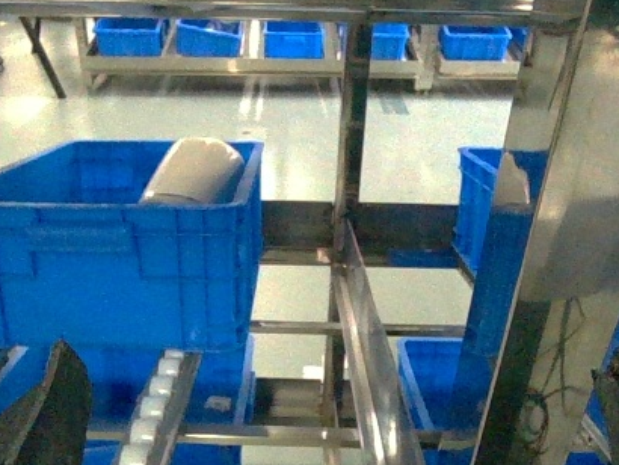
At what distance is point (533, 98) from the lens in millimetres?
195

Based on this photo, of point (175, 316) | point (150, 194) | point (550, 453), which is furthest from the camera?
point (150, 194)

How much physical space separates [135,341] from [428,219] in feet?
1.84

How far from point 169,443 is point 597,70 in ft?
1.59

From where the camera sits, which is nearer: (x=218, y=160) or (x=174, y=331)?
(x=174, y=331)

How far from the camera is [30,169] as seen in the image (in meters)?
0.84

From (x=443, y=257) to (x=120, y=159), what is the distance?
553 millimetres

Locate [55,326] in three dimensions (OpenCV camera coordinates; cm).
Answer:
(-27.0, 10.0, 63.6)

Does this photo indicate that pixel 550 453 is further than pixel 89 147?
No

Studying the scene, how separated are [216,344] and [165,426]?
0.399 feet

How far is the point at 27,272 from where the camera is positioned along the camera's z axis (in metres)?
0.61

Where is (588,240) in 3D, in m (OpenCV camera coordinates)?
(0.088, 0.003, 0.195)

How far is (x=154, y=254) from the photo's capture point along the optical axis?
2.002 ft

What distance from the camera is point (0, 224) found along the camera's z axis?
0.59 m

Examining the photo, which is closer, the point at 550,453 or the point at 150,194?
the point at 550,453

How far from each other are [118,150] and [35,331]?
417mm

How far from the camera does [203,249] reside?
2.012 feet

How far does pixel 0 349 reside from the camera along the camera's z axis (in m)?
0.71

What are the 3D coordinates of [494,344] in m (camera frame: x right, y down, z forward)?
(0.068, 0.042, 0.227)

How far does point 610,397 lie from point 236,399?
0.80 m

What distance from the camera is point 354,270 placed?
85.2 centimetres

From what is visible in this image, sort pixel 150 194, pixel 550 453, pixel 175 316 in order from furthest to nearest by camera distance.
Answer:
pixel 150 194
pixel 175 316
pixel 550 453

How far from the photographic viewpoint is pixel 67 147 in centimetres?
95.4
